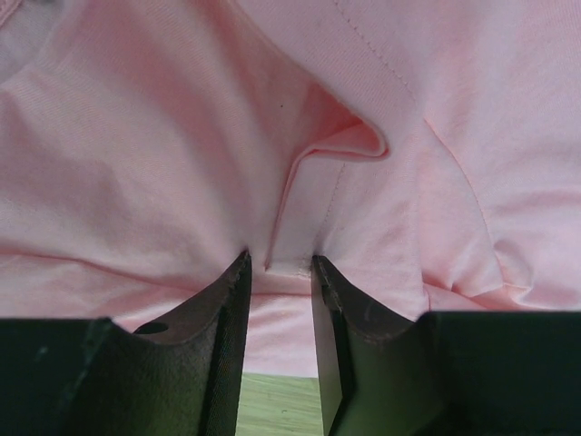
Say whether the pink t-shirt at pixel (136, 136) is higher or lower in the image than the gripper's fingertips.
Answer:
higher
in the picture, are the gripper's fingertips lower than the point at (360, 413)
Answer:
no
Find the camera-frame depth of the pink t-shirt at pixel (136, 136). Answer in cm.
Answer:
11.0
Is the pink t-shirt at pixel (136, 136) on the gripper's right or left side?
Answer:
left
